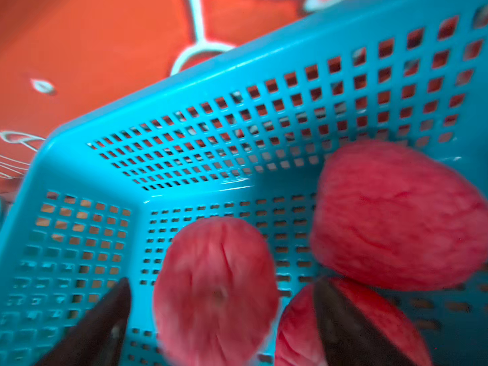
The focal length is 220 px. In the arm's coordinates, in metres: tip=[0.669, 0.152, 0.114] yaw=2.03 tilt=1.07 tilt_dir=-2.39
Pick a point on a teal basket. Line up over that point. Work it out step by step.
Teal basket: pixel (421, 66)
Going straight down, the gripper lands at: (229, 289)
Gap right in the picture ≈ 0.098 m
Gap up in the picture ≈ 0.082 m
Picture right, in the arm's axes = (cos(yaw), sin(yaw)) = (cos(2.03), sin(2.03)) = (-0.443, 0.896)
Picture up, in the arm's axes = (-sin(yaw), cos(yaw)) = (-0.896, -0.443)
Move = gap right · picture right + gap up · picture up = 0.098 · (-0.443, 0.896) + 0.082 · (-0.896, -0.443) = (-0.117, 0.051) m
Goal = tip + move = (0.669, 0.152) + (-0.117, 0.051) = (0.552, 0.203) m
Distance to move = √((-0.117)² + 0.051²) = 0.128 m
Already lined up (within 0.02 m)? 0.128 ≥ 0.02, so no
